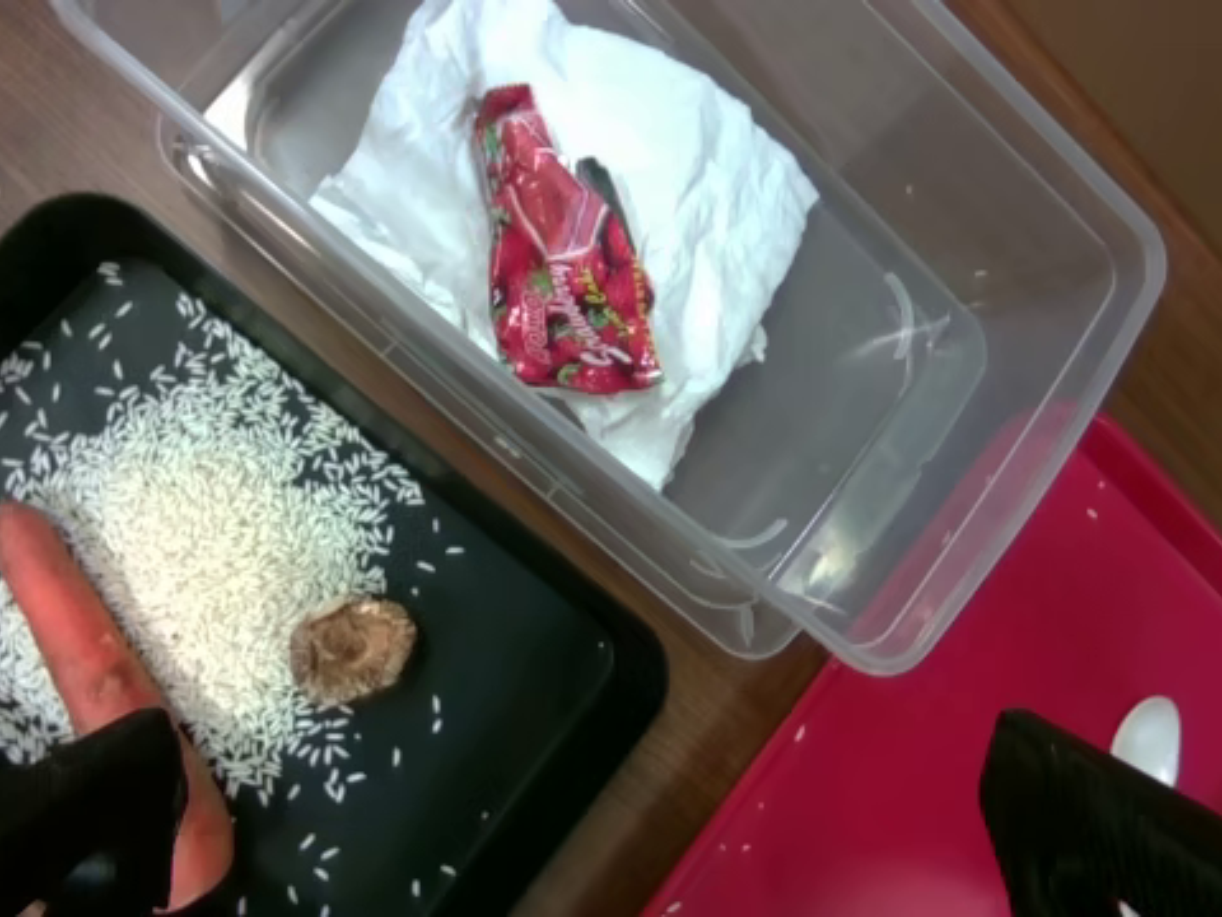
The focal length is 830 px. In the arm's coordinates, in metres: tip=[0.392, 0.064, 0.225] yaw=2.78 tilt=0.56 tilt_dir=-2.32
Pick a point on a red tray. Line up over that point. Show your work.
Red tray: at (1123, 612)
Where the gripper would land: (447, 581)
Gap right in the image ≈ 0.322 m
Gap up in the image ≈ -0.019 m
Image right, in the arm's axes = (cos(yaw), sin(yaw)) = (cos(2.78), sin(2.78)) = (-0.935, 0.354)
Image up, in the arm's axes = (-sin(yaw), cos(yaw)) = (-0.354, -0.935)
Move = gap right × image right + gap up × image up = 0.322 × (-0.935, 0.354) + (-0.019) × (-0.354, -0.935) = (-0.294, 0.132) m
Goal = tip + move = (0.392, 0.064) + (-0.294, 0.132) = (0.098, 0.196) m
Distance to move = √((-0.294)² + 0.132²) = 0.322 m
Lined up already (within 0.02 m)? 0.322 ≥ 0.02, so no
